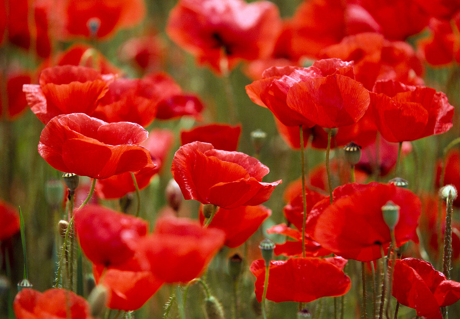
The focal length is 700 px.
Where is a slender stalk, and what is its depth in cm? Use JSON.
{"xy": [303, 191], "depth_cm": 44.6}
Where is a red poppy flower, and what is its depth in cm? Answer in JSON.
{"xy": [363, 220], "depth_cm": 39.3}
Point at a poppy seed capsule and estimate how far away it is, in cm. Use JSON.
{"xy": [390, 214], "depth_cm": 36.7}
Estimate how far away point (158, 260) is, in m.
0.336
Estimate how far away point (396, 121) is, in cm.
44.5
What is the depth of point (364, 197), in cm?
39.0
